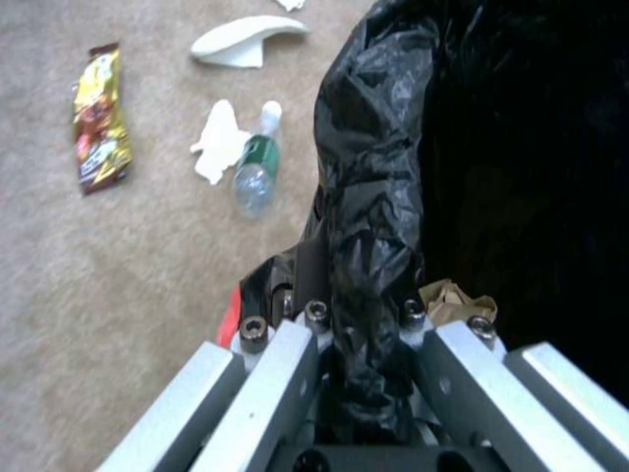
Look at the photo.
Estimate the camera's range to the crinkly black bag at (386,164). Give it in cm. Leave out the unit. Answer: 10.5
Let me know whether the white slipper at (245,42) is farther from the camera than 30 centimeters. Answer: yes
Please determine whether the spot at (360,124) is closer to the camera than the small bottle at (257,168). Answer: yes
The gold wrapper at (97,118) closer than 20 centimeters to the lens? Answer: no
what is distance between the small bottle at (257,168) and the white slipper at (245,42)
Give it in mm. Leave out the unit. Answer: 265
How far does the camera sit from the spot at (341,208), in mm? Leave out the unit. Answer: 105
